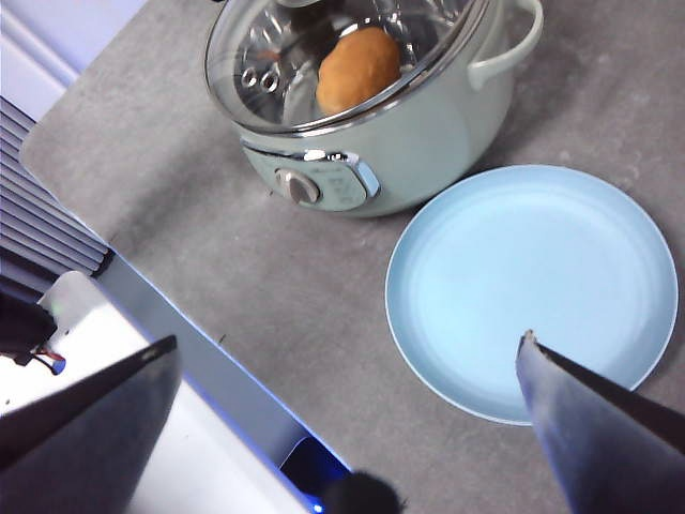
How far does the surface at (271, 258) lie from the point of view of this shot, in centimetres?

47.6

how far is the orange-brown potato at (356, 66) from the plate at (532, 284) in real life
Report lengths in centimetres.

22.2

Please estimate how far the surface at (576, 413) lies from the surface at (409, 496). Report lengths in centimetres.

27.3

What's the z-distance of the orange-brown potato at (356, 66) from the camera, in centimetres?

39.3

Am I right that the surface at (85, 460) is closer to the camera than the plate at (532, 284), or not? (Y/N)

Y

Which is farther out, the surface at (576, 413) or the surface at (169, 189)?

surface at (169, 189)

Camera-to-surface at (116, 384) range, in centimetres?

9.8

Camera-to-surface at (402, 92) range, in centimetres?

32.3

